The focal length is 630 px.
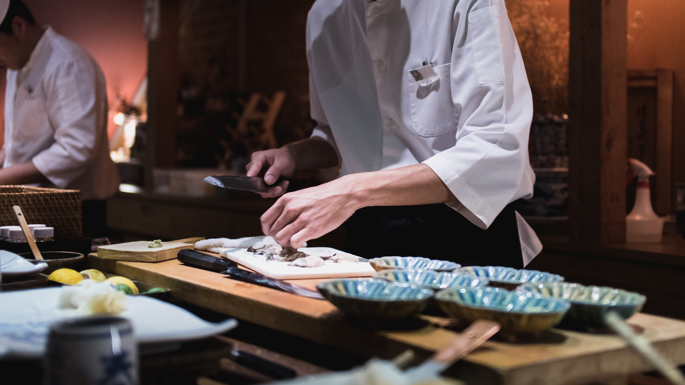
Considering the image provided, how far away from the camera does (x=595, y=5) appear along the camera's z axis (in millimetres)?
2510

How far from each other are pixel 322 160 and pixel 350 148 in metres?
0.25

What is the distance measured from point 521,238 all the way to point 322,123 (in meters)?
0.80

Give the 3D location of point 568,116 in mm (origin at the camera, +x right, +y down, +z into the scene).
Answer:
(991, -334, 2770)

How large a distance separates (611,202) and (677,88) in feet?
2.77

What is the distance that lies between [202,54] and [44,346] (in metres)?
6.25

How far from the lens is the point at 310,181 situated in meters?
4.85

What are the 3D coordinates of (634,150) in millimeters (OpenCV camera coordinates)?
(1423, -204, 3080)

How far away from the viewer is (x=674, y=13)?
3000mm

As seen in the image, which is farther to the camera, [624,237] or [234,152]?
[234,152]

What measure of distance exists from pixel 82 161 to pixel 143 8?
10.5ft

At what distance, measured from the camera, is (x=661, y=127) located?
3.01 m

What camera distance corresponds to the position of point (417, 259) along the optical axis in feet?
4.13

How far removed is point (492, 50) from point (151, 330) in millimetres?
1021

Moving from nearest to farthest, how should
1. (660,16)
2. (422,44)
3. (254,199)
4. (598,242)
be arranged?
(422,44) < (598,242) < (660,16) < (254,199)

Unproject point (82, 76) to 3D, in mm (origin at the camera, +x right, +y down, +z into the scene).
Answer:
(-1190, -530, 2893)

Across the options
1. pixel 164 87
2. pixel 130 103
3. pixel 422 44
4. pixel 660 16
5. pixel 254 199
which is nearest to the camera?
pixel 422 44

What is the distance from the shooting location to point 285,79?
5.87 meters

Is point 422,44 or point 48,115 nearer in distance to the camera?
point 422,44

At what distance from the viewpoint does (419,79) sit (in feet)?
5.43

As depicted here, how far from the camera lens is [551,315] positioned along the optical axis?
2.64ft

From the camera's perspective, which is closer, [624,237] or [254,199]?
[624,237]

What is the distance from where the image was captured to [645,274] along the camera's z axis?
236 centimetres
